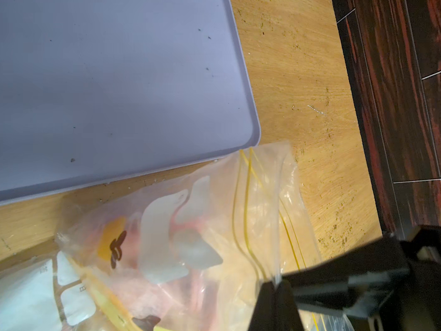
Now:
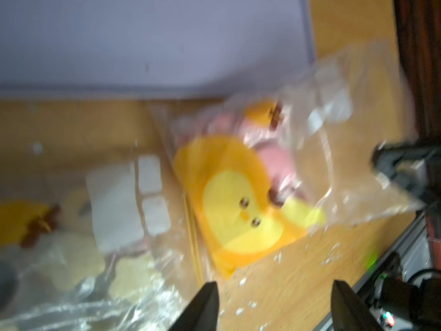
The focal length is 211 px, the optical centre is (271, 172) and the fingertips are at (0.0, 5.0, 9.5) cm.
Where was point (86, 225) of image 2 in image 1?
out of view
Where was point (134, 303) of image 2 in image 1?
out of view
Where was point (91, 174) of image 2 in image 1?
[3, 280]
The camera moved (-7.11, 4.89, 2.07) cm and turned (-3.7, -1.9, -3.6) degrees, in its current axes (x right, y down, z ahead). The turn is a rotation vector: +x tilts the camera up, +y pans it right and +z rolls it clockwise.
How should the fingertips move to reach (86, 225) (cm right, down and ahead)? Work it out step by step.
Match in image 1: out of view, so can't triangulate
Depth by eye ≈ 13.0 cm
Right of the camera ≈ -11.4 cm
Down from the camera ≈ 3.0 cm
From the fingertips = (right, down, depth) − fingertips = (-11.4, 3.0, 13.0) − (0.0, 5.0, 9.5) = (-11.4, -2.0, 3.5) cm
Between the fingers? no
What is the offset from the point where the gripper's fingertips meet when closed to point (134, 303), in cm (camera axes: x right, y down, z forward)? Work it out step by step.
Match in image 1: out of view, so can't triangulate
Depth by eye ≈ 14.8 cm
Right of the camera ≈ -9.7 cm
Down from the camera ≈ 8.6 cm
From the fingertips = (right, down, depth) − fingertips = (-9.7, 8.6, 14.8) − (0.0, 5.0, 9.5) = (-9.7, 3.6, 5.3) cm
Between the fingers? no
